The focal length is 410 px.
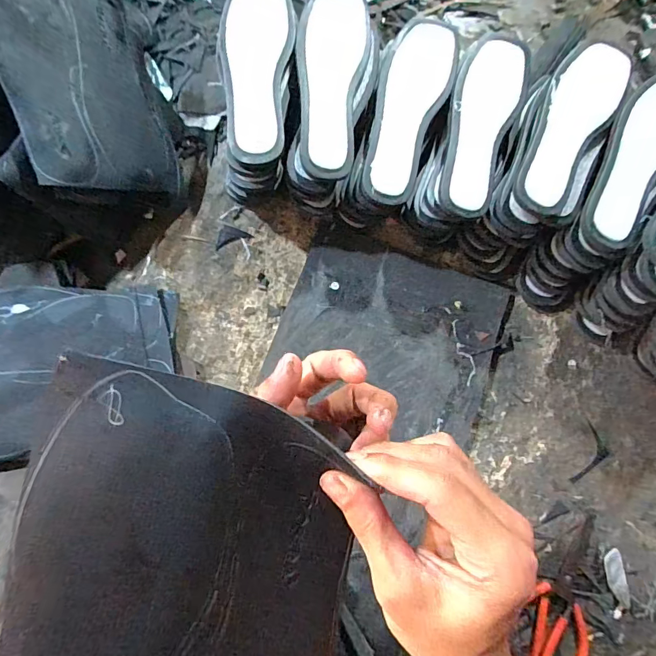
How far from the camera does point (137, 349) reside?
0.53 m

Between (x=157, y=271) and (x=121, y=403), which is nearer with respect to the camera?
(x=121, y=403)

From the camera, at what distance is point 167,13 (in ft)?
2.12

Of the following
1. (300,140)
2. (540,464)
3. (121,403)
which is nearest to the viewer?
(121,403)

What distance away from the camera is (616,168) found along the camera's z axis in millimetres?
475

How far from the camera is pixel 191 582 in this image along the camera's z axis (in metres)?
0.20

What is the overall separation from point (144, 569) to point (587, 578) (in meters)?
0.57

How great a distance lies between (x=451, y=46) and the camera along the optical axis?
0.52 metres

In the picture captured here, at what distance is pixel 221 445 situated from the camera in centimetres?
19.3

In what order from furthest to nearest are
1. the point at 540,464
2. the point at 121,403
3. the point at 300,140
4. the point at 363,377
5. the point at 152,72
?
1. the point at 152,72
2. the point at 540,464
3. the point at 300,140
4. the point at 363,377
5. the point at 121,403

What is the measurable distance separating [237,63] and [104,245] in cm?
31.8

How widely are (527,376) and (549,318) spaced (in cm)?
9.4

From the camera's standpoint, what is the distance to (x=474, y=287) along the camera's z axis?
1.962ft

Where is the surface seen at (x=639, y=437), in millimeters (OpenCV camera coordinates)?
(436, 153, 579)

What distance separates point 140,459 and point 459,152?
48.7 centimetres

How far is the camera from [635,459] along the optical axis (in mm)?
568

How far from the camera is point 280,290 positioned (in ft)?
1.93

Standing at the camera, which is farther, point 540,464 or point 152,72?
point 152,72

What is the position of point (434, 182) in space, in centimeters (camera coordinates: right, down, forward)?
(13.2, -18.1, 51.6)

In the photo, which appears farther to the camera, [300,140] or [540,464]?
[540,464]

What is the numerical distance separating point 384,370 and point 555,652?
0.40 m

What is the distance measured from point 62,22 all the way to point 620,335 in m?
0.82

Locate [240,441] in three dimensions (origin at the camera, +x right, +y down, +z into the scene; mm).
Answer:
(-42, 54, 196)
